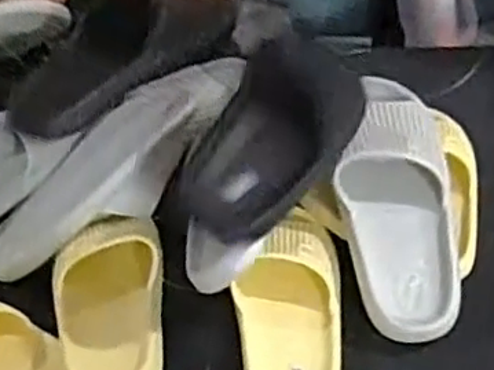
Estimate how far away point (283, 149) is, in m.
0.691
